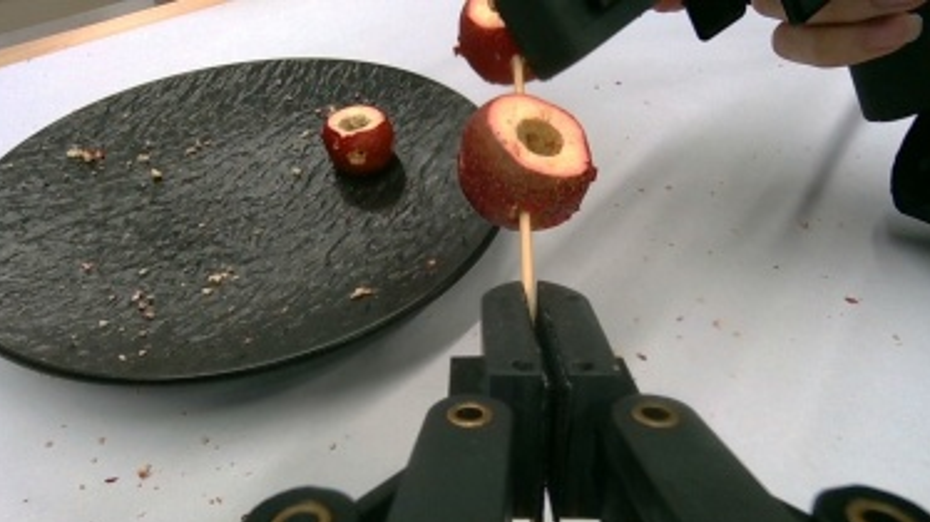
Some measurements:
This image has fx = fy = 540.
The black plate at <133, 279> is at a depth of 188 millimeters.
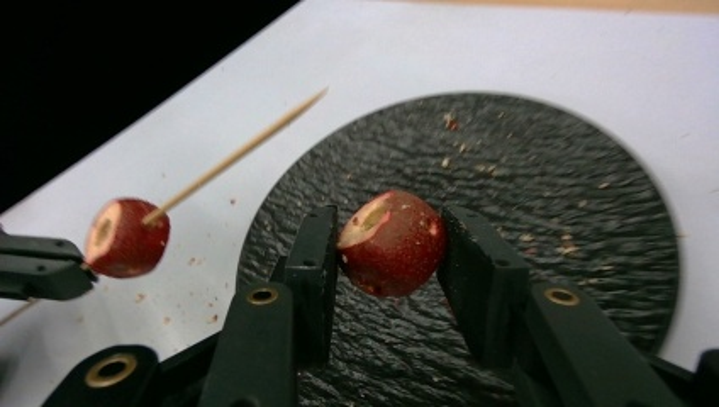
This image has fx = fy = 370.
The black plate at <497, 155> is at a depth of 211 millimeters.
